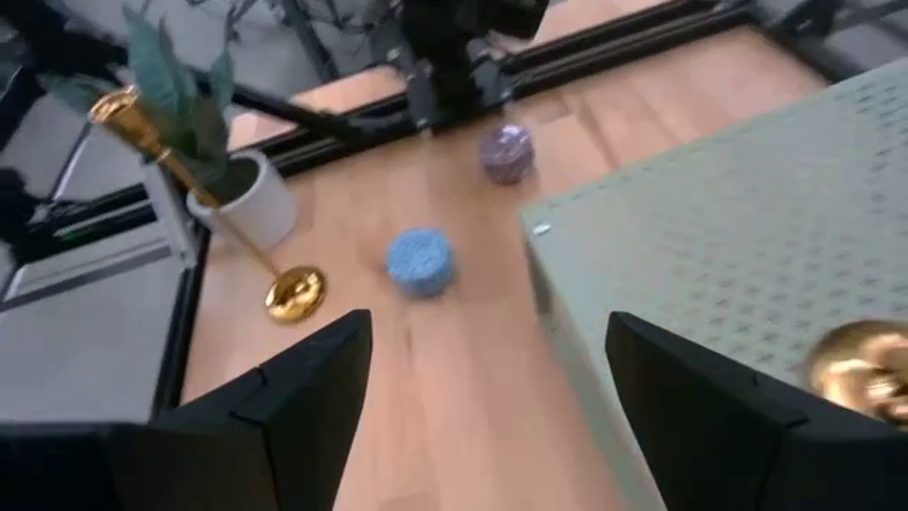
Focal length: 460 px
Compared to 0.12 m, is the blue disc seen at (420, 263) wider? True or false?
False.

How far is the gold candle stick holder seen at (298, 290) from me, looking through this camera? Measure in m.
0.475 m.

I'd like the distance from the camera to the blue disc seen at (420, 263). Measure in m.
0.416 m.

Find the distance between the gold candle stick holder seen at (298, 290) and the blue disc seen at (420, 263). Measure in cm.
14.6 cm.

